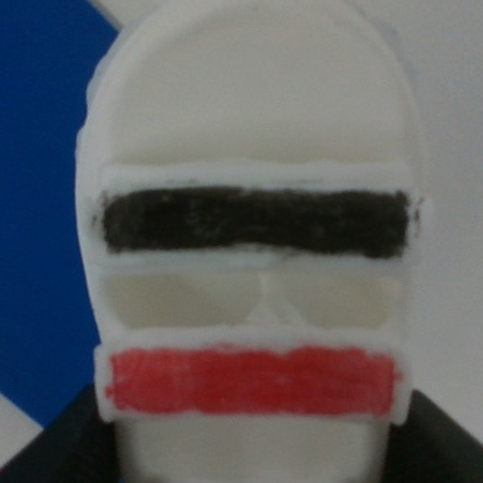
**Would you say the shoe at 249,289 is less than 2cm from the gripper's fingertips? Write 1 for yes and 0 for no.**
0

